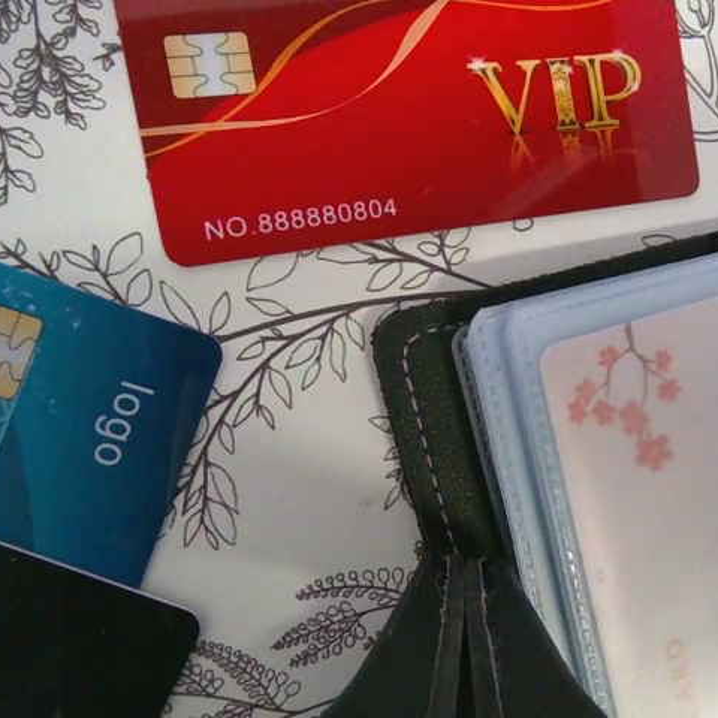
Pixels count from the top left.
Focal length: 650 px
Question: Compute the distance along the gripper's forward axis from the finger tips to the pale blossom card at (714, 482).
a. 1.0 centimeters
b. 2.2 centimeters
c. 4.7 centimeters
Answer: a.

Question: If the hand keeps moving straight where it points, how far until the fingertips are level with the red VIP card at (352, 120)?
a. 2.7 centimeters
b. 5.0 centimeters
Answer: a.

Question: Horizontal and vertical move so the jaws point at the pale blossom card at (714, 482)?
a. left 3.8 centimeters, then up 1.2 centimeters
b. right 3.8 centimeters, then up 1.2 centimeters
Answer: b.

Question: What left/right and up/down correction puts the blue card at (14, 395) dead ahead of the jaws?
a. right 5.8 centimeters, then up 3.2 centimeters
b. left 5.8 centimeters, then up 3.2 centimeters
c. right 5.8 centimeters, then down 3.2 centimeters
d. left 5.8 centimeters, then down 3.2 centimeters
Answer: b.

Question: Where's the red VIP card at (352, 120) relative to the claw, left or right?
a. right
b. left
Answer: b.

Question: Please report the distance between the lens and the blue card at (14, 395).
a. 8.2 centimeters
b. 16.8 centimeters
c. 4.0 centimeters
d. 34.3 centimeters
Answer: a.

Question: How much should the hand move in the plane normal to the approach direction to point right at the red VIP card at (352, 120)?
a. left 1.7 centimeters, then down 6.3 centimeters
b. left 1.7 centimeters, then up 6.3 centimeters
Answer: b.

